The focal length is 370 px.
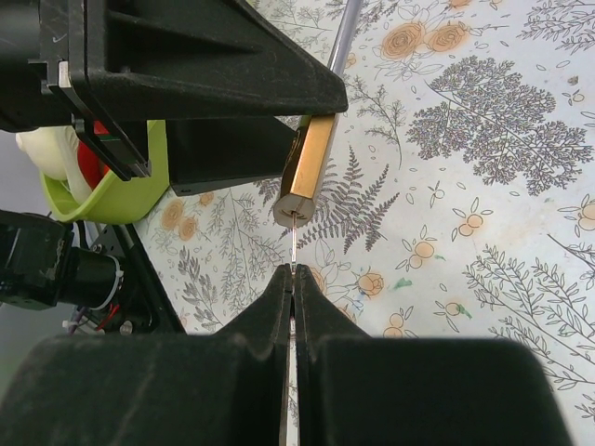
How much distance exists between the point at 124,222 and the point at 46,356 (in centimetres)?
45.6

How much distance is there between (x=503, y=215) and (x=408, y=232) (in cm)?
6.0

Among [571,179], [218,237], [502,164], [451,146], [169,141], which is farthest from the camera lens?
[218,237]

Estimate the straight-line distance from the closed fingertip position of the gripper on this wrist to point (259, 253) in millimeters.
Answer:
184

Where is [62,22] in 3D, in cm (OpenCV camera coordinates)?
(-7.6, -6.6, 11.7)

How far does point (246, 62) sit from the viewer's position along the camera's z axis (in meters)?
0.125

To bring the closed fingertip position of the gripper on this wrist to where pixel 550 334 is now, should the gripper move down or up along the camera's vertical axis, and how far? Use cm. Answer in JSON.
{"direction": "down", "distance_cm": 3.8}

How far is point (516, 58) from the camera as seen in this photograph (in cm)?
25.8

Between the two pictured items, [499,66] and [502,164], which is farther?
[499,66]

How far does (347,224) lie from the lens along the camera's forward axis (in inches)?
11.38

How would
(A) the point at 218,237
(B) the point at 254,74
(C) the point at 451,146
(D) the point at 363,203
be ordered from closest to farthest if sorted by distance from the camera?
(B) the point at 254,74 < (C) the point at 451,146 < (D) the point at 363,203 < (A) the point at 218,237

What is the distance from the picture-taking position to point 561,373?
185mm

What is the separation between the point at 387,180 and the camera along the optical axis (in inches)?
11.12

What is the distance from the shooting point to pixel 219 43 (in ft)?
0.398

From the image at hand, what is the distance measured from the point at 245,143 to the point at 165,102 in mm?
78

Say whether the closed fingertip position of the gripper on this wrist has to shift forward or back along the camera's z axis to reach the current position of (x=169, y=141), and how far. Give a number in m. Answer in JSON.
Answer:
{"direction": "forward", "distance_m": 0.040}

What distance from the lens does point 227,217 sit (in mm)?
372

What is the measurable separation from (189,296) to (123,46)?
0.284 metres

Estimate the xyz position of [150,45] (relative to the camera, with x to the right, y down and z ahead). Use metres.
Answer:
(-0.048, -0.059, 0.117)

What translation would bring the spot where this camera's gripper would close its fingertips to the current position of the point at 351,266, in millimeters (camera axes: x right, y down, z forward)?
(42, 10, 124)

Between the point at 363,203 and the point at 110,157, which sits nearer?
the point at 110,157

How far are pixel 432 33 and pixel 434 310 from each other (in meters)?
0.233

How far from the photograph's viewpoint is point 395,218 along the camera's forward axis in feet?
0.877

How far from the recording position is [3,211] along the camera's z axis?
0.336 m

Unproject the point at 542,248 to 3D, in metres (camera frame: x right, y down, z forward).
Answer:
(0.141, 0.012, 0.209)

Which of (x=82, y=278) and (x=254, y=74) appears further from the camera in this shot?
(x=82, y=278)

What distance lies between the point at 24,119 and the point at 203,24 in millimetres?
87
